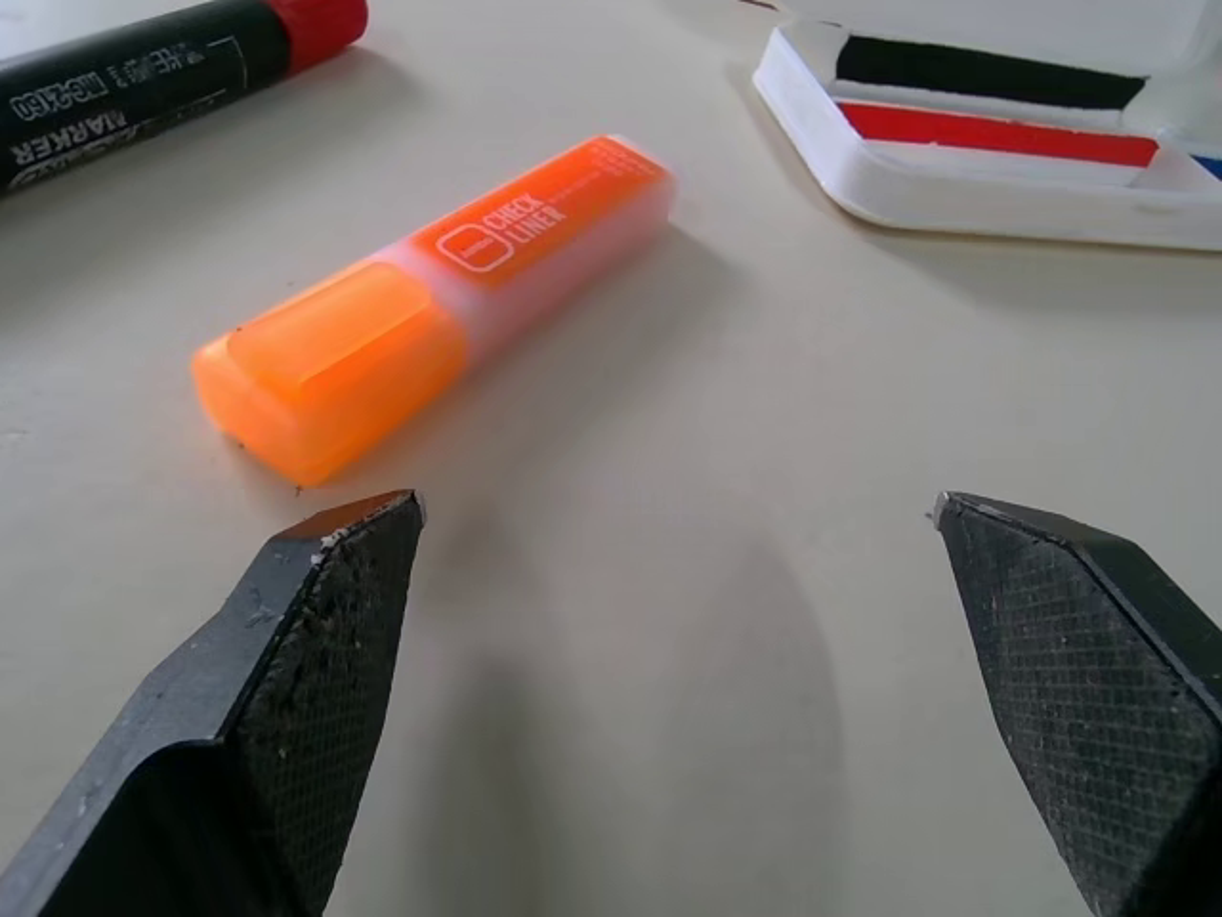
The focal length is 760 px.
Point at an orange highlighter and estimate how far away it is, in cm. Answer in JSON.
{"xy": [308, 383], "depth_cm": 10.7}
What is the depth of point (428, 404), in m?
0.128
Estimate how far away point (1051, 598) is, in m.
0.076
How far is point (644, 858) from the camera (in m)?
0.092
